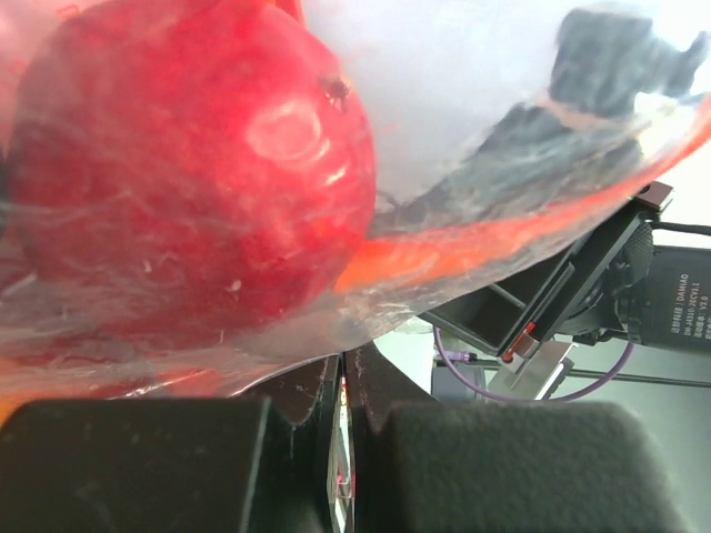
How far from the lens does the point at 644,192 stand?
174mm

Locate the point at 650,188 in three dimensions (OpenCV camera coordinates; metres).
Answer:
(0.122, -0.033, 0.173)

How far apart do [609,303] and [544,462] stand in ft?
0.789

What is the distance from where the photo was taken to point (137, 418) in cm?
3.2

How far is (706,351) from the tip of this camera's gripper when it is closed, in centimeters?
18.7

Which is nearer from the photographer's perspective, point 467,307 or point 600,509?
point 600,509

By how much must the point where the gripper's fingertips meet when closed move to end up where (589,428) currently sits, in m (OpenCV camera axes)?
(0.019, -0.007, -0.118)

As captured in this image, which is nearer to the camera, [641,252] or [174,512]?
[174,512]

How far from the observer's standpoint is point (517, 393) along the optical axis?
2.133 ft

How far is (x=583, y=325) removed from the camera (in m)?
0.253

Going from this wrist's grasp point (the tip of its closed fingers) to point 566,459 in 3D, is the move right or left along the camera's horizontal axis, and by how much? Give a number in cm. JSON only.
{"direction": "right", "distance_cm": 1.7}

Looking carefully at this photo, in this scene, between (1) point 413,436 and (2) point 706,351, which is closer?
(1) point 413,436

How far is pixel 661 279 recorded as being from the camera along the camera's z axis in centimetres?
21.4

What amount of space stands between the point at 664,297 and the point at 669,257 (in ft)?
0.066

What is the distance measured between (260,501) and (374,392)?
0.163 ft

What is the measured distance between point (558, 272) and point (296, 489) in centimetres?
16.5

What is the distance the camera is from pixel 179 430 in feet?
0.102

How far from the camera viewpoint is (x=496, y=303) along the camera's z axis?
18.1cm

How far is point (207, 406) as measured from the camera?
0.107 ft

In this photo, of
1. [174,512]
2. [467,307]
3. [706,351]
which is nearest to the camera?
[174,512]

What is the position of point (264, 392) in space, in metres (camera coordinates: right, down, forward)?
(-0.015, 0.023, 0.080)

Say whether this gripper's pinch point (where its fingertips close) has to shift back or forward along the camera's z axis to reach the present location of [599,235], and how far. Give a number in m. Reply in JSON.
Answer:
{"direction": "forward", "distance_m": 0.033}

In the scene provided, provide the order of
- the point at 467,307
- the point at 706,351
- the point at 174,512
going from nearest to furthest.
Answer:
the point at 174,512 → the point at 467,307 → the point at 706,351

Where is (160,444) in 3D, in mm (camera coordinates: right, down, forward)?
(-13, 12, 31)

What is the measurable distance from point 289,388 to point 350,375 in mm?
16

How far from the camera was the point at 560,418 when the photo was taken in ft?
0.104

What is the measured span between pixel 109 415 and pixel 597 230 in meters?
0.198
